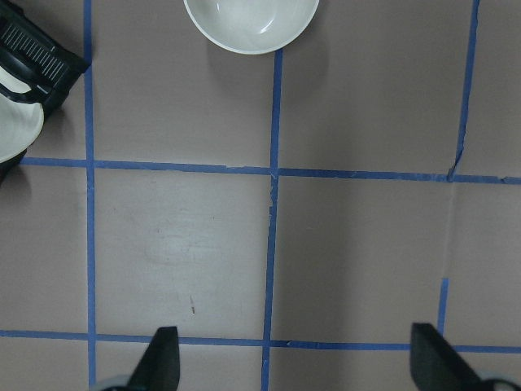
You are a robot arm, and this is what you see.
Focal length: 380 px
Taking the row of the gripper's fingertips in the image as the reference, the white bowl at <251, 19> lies above it.
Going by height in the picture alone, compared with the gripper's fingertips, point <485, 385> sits lower.
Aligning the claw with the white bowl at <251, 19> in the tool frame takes 2.9 cm to the left and 23.8 cm up.
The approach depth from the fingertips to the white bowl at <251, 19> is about 32.9 cm.
